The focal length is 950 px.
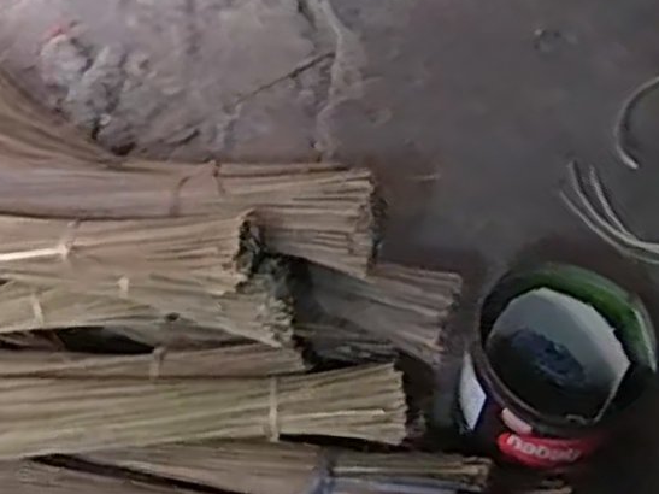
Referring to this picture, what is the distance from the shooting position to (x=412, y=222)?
105.9 centimetres

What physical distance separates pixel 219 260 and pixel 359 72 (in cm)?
48.5

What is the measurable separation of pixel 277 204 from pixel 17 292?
0.869 ft

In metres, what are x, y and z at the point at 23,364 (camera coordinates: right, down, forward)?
(-0.268, 0.103, 0.838)

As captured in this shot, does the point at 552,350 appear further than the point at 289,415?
Yes

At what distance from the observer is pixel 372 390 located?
0.770 m

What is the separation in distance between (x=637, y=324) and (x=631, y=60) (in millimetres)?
544

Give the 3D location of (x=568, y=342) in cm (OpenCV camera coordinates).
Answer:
(21.8, 8.7, 86.7)

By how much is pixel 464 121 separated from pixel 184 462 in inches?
21.66

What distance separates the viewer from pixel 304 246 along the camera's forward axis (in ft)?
2.531

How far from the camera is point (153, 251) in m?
0.763

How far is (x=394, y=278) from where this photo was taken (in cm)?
82.9

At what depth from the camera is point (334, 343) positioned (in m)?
0.855

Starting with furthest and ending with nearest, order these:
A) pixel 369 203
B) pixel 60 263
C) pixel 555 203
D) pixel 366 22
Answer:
pixel 366 22, pixel 555 203, pixel 60 263, pixel 369 203

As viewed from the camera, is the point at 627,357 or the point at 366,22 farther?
the point at 366,22

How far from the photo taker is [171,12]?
4.099 ft

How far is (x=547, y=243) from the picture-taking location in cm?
103.1

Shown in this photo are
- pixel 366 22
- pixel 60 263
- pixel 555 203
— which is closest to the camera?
pixel 60 263

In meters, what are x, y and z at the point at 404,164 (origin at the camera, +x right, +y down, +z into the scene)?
(0.087, -0.096, 1.101)

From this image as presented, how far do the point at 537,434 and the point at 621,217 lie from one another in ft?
1.247

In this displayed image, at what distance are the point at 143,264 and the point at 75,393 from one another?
0.137 meters

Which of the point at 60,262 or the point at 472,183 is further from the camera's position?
the point at 472,183

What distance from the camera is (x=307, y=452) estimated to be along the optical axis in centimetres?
78.1
